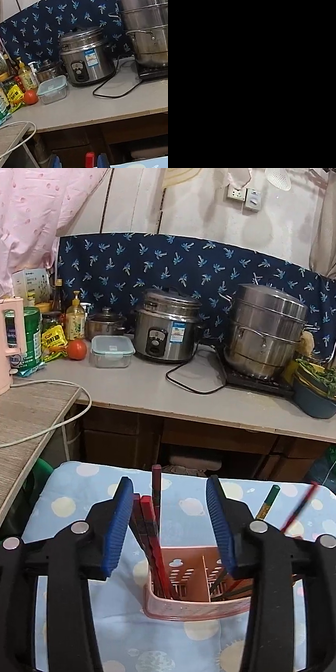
(1) Distance from camera to the point at 34,167: does it exceed 2000 mm?
Solution: no
(2) What's the distance from my viewpoint to the point at 20,131? Give it in mm.
Solution: 646 mm
(3) whether the point at 67,122 is farther from the viewer than the point at 79,53
Solution: no
(4) Does the point at 141,37 sit beyond the 300 mm mark from the camera?
Solution: yes
